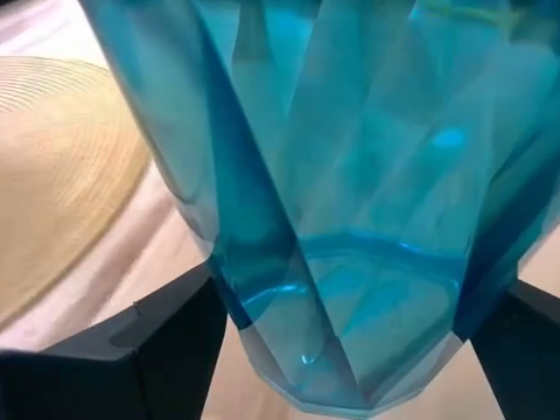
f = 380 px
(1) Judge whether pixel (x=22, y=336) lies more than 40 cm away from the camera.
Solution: no
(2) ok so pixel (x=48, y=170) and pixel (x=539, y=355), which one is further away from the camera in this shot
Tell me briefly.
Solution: Comparing pixel (x=48, y=170) with pixel (x=539, y=355), the object at greater depth is pixel (x=48, y=170).
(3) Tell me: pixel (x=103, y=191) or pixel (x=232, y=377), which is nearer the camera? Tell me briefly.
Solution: Between pixel (x=103, y=191) and pixel (x=232, y=377), the one more in the foreground is pixel (x=232, y=377).
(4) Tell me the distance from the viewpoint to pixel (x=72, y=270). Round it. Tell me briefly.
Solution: The camera sees pixel (x=72, y=270) at a depth of 22 cm.
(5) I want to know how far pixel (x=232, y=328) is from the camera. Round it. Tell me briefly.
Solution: Relative to the camera, pixel (x=232, y=328) sits at a depth of 18 cm.
